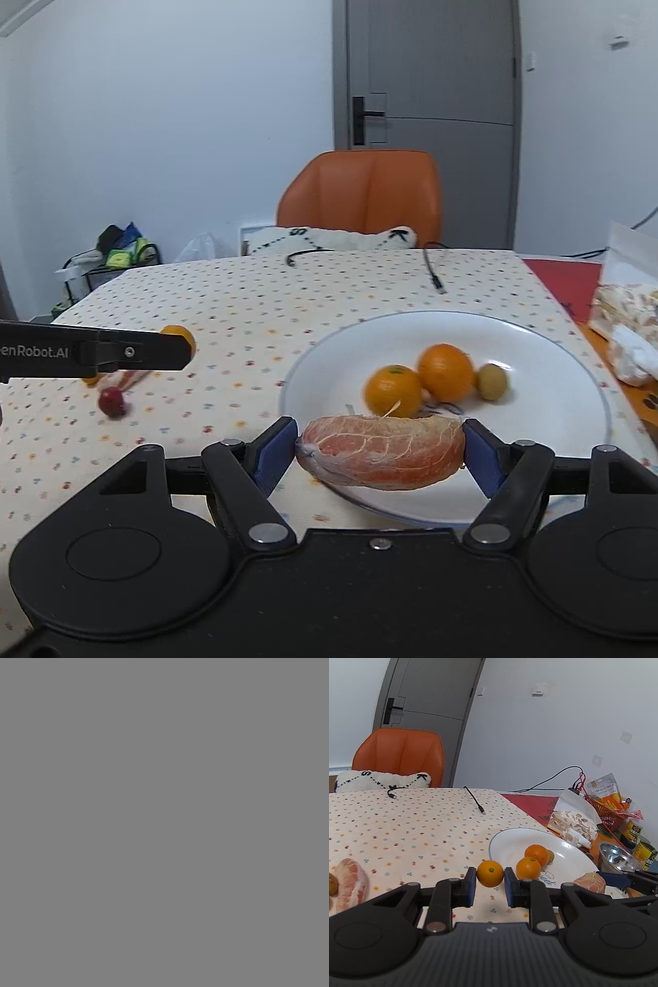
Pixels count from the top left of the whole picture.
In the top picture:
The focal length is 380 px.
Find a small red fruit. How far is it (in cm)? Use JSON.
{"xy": [112, 401], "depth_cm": 25.0}
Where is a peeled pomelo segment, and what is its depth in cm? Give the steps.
Location: (381, 452)
Edge pixels: (297, 452), (464, 453)
Size in the image = √((464 − 297)² + (453 − 452)²) = 167 px
Physical size ≈ 5.6 cm
Distance from the camera = focal length × physical size ÷ size in the image = 380 × 5.6 ÷ 167 = 12.7 cm
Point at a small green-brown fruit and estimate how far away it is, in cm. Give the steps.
Location: (492, 381)
Edge pixels: (492, 402), (494, 364)
Size in the image = √((494 − 492)² + (402 − 364)²) = 38 px
Physical size ≈ 2.7 cm
Distance from the camera = focal length × physical size ÷ size in the image = 380 × 2.7 ÷ 38 = 27.0 cm
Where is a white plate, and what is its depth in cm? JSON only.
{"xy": [562, 354], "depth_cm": 26.0}
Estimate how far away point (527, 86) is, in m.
1.39
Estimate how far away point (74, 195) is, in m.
1.59
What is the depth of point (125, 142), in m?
1.50
